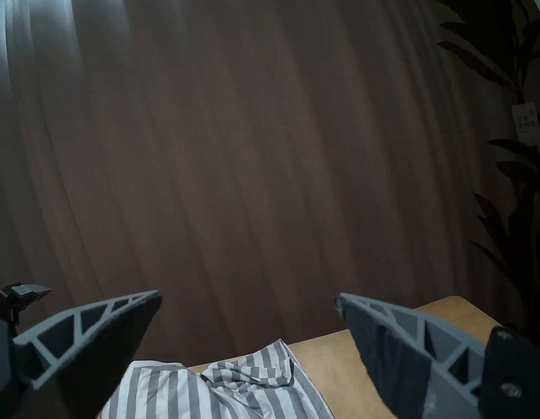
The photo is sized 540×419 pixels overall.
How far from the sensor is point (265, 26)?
885mm

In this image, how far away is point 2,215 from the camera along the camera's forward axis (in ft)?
3.299

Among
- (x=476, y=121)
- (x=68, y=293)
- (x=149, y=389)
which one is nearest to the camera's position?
(x=149, y=389)

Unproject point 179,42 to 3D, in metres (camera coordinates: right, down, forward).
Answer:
(-0.318, -0.604, 0.898)

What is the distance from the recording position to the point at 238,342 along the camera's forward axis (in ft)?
3.488

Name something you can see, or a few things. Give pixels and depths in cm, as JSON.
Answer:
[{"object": "shirt", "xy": [245, 418], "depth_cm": 33.1}]

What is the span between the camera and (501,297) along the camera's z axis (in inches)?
39.31

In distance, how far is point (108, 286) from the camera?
1032mm

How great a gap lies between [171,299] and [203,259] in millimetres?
228

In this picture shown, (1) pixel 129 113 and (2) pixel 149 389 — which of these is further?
(1) pixel 129 113

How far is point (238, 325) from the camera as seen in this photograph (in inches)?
41.33

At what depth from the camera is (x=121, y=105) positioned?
0.935 meters

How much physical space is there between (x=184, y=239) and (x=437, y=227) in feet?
3.106

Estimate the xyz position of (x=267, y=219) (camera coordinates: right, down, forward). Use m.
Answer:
(-0.006, 0.037, 0.976)

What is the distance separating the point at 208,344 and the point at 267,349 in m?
0.703

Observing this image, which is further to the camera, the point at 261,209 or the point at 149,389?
the point at 261,209

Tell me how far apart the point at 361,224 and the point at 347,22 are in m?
0.708

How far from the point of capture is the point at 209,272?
40.00 inches
